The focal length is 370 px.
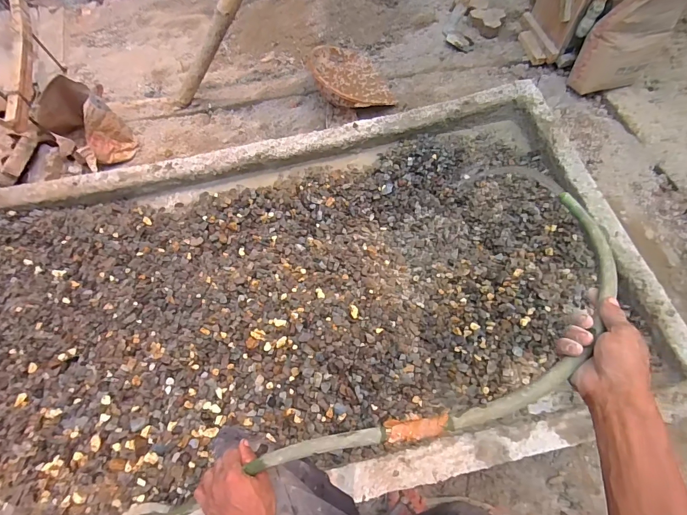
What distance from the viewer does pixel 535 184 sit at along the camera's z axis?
122.5 cm

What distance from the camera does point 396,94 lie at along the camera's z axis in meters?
1.683

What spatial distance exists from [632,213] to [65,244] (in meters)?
2.066

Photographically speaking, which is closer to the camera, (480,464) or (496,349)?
(480,464)

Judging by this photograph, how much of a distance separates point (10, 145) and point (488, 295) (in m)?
1.848

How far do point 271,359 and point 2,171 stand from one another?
1.275m

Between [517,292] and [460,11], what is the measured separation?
4.805ft

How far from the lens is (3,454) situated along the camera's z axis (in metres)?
0.987

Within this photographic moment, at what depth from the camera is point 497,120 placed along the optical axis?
1.379 metres

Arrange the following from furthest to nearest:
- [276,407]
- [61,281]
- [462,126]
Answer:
[462,126]
[61,281]
[276,407]

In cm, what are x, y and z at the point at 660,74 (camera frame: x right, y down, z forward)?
(141.4, -81.8, 165.6)

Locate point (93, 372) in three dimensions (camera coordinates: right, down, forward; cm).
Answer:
(-72.5, 33.4, 107.4)

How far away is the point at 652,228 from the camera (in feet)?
4.578

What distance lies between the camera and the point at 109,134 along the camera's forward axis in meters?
1.494

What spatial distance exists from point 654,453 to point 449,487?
0.877 metres

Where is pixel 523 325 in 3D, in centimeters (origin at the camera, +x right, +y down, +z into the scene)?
(51.4, 19.5, 106.1)

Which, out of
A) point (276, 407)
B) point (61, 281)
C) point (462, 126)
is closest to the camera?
point (276, 407)

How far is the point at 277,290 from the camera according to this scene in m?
1.141

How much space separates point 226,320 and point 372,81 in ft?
4.159

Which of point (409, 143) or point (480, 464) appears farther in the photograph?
point (409, 143)

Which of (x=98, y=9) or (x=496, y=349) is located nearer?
(x=496, y=349)

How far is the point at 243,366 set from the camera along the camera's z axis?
108.5 centimetres

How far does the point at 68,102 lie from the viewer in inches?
57.31
